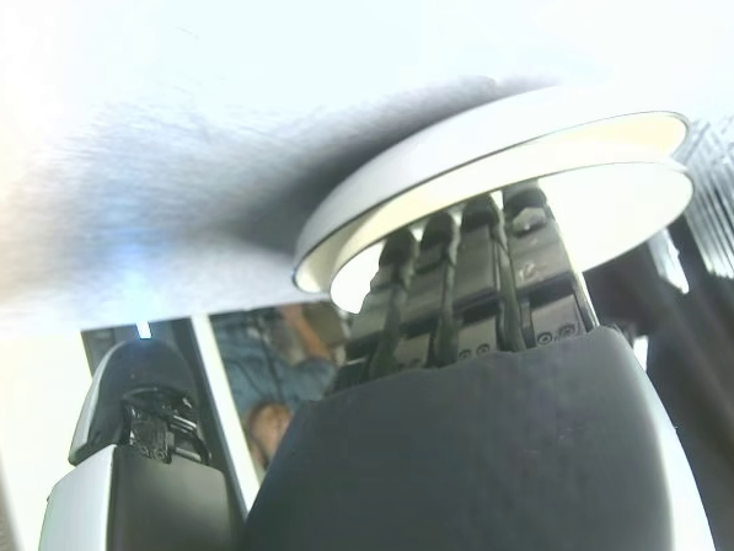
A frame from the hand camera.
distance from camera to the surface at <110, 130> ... 10.9 cm
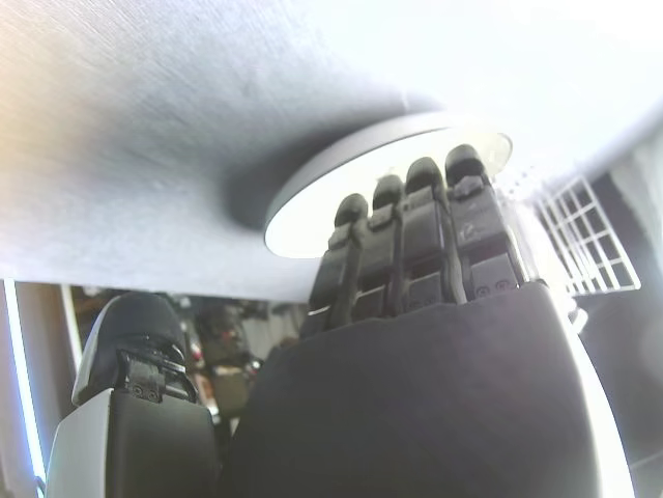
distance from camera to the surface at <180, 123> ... 15.6 cm
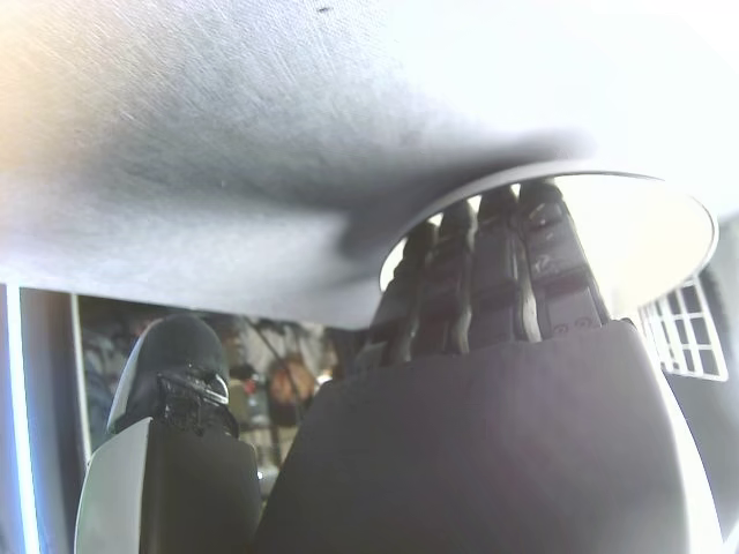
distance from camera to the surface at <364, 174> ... 16.2 cm
